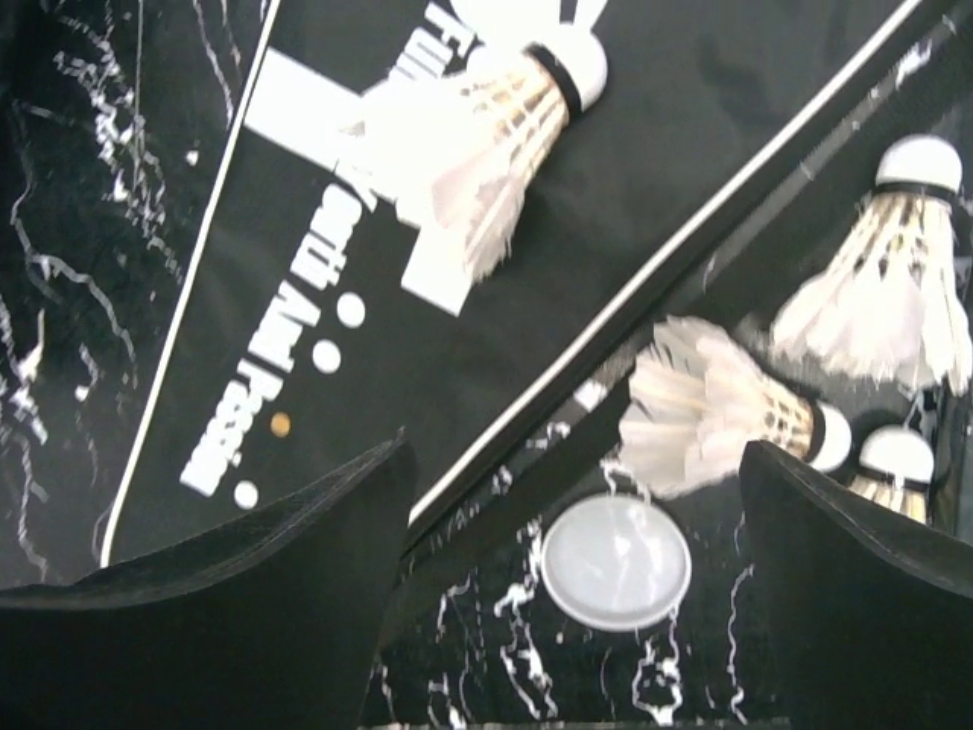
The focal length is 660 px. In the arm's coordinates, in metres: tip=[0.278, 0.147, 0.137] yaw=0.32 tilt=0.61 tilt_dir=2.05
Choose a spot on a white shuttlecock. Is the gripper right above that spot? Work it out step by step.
White shuttlecock: pixel (709, 403)
Going straight down, the gripper lands at: (612, 348)
Offset right in the picture ≈ 0.035 m
Offset up in the picture ≈ -0.006 m
Picture right, in the arm's axes = (cos(yaw), sin(yaw)) = (cos(0.32), sin(0.32)) = (0.949, 0.315)
Picture up, in the arm's axes = (-sin(yaw), cos(yaw)) = (-0.315, 0.949)
Move = offset right × picture right + offset up × picture up = 0.035 × (0.949, 0.315) + (-0.006) × (-0.315, 0.949) = (0.035, 0.005) m
Target = tip + move = (0.278, 0.147) + (0.035, 0.005) = (0.313, 0.152) m
Length of the move = √(0.035² + 0.005²) = 0.035 m
Lined up (within 0.02 m)? 0.035 ≥ 0.02, so no
